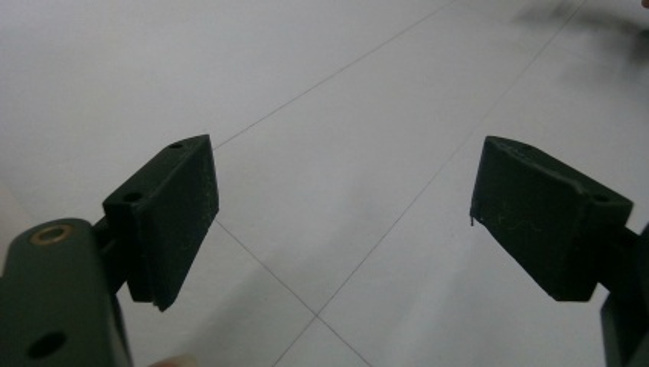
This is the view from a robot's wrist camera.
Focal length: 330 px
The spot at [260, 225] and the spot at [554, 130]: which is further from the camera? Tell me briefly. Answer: The spot at [554, 130] sits farther back.
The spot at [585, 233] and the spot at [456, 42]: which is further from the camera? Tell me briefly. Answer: The spot at [456, 42] sits farther back.
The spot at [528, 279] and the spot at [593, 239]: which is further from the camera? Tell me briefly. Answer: The spot at [528, 279] sits farther back.
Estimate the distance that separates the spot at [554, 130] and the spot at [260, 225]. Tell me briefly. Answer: It comes to 0.196m.
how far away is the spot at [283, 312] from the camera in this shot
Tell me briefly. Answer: I'd estimate 0.122m.
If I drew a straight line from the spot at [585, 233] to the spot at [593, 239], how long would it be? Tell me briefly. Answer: 0.002m
